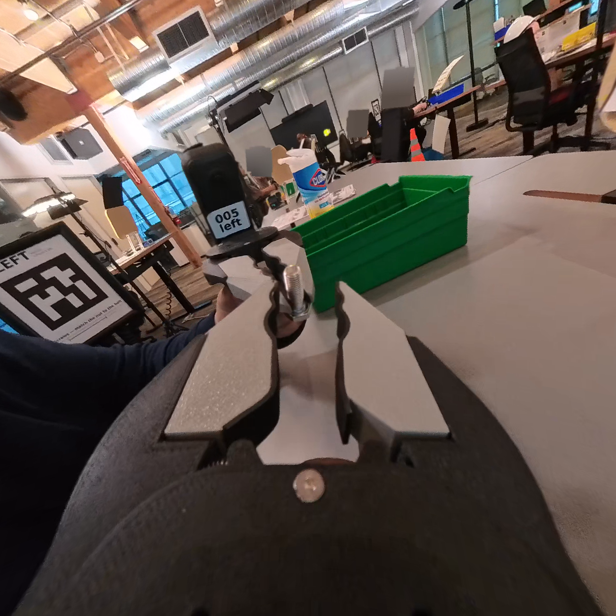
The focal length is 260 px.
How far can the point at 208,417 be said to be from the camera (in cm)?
6.6

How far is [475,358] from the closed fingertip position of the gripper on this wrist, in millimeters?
197

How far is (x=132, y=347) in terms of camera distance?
16.62 inches

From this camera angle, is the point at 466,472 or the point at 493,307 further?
the point at 493,307

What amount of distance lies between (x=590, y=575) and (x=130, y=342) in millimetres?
2182

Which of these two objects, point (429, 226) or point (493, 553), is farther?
point (429, 226)

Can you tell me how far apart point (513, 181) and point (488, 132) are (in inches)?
208.35

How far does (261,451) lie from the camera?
261 mm

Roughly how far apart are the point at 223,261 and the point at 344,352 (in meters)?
0.170

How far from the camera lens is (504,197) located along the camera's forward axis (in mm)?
496

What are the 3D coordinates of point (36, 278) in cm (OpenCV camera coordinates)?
(-69.9, -7.5, 66.5)

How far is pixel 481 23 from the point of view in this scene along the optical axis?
4655mm

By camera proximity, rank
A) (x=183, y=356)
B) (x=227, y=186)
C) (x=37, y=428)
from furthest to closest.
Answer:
(x=37, y=428) > (x=227, y=186) > (x=183, y=356)

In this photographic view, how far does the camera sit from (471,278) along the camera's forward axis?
343 mm

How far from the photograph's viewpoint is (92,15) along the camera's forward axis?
3.057m

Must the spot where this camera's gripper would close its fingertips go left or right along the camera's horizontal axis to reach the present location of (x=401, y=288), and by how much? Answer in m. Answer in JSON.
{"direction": "right", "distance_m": 0.142}

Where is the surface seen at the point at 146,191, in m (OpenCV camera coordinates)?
(-2.796, -2.013, 4.473)

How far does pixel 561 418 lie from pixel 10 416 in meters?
0.488

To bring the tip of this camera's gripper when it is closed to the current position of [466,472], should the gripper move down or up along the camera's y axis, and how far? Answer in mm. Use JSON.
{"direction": "down", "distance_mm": 50}

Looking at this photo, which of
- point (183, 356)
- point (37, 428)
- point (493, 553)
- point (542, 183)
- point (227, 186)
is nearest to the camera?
point (493, 553)

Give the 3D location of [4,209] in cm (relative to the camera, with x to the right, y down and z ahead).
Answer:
(-410.9, -132.8, 350.1)

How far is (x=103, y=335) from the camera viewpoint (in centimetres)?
75.8

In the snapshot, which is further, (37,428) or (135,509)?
(37,428)

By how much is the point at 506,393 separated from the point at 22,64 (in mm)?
5293

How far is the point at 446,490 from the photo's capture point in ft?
0.161

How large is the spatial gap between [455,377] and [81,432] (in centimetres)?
40.8

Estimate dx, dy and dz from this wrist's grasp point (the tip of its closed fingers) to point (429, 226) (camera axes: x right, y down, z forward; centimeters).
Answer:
(18.0, -10.5, 23.0)
